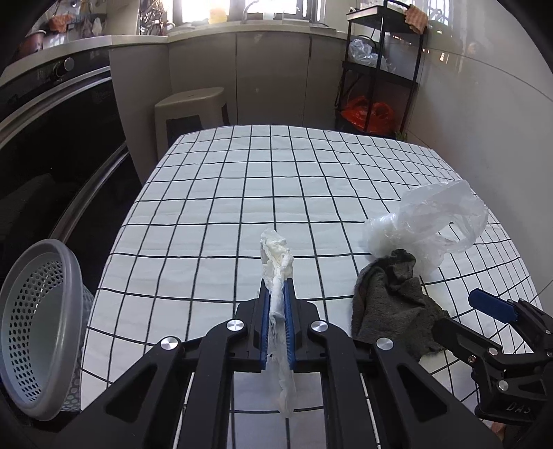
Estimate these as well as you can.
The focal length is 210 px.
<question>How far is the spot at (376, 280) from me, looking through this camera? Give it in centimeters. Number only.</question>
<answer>16.0</answer>
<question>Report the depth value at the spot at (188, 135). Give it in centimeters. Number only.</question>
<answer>40.8</answer>
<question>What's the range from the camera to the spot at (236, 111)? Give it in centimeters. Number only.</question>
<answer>96.8</answer>
